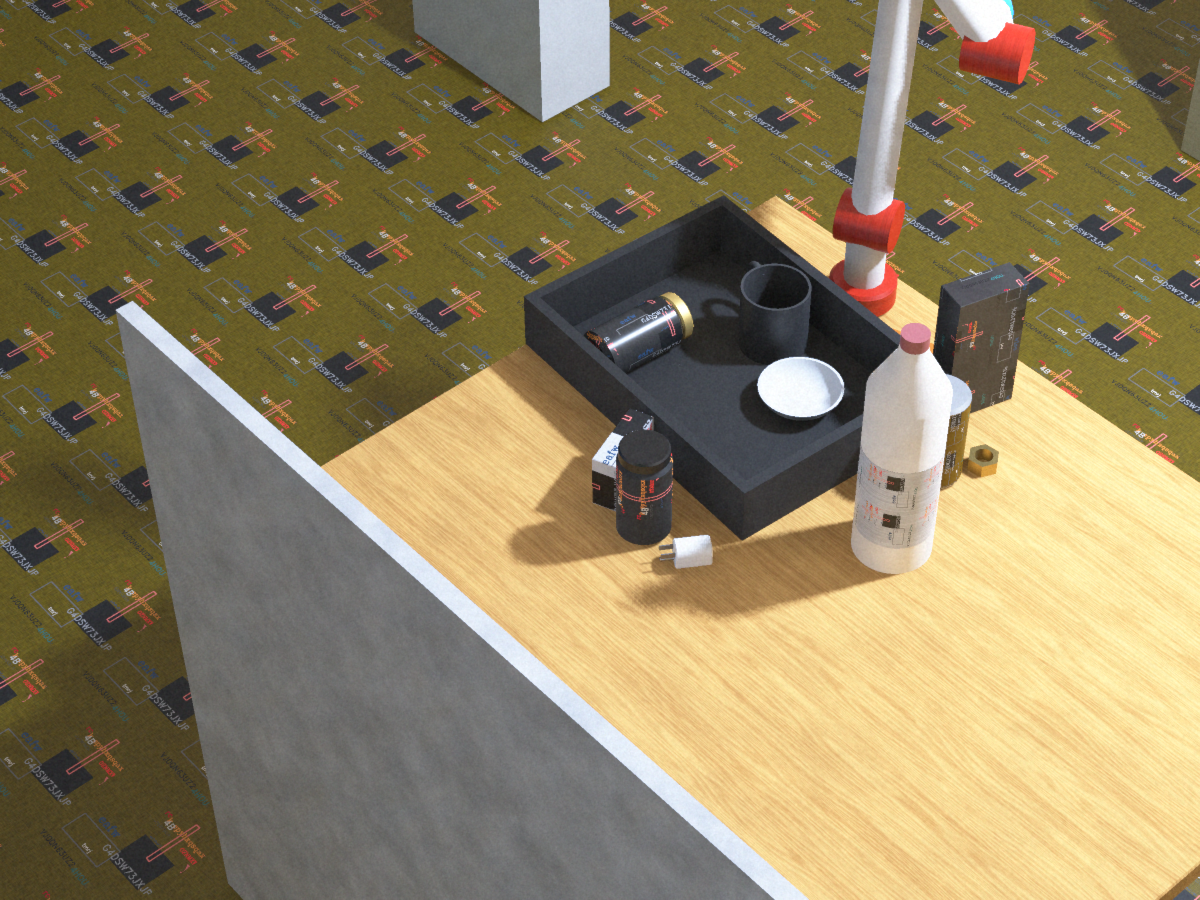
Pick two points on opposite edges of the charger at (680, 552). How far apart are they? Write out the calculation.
True size ≈ 5.6 cm
Opposite edges: (661, 555), (712, 549)
Size in pixels = √((712 − 661)² + (555 − 549)²) = 51 px
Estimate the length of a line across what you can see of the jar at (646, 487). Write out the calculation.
True size ≈ 5.9 cm
Opposite edges: (616, 487), (671, 487)
Size in pixels = 671 − 616 = 55 px
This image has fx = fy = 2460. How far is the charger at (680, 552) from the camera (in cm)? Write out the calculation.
Distance = focal length × true size / size in pixels = 2460 × 5.6 / 51 = 270.1 cm
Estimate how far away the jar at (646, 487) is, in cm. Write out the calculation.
Distance = focal length × true size / size in pixels = 2460 × 5.9 / 55 = 263.9 cm
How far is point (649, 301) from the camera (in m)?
2.858
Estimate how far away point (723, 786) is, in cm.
244.3
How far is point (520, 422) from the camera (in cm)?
280.7
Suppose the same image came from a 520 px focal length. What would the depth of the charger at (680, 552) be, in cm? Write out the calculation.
Distance = focal length × true size / size in pixels = 520 × 5.6 / 51 = 57.1 cm
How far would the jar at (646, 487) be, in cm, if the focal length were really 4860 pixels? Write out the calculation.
Distance = focal length × true size / size in pixels = 4860 × 5.9 / 55 = 521.3 cm
